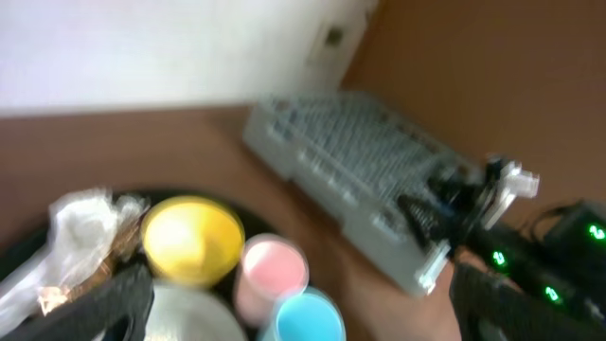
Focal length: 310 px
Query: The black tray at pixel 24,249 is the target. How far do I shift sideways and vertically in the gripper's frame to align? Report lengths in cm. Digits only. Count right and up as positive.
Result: [-30.4, -15.0]
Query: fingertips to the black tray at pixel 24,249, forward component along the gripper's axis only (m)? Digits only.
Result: 0.188
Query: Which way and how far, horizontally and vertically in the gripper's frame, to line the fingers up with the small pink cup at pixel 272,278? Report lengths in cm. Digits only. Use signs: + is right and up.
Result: [-3.7, -19.7]
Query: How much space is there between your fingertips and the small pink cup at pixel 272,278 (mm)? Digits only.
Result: 279
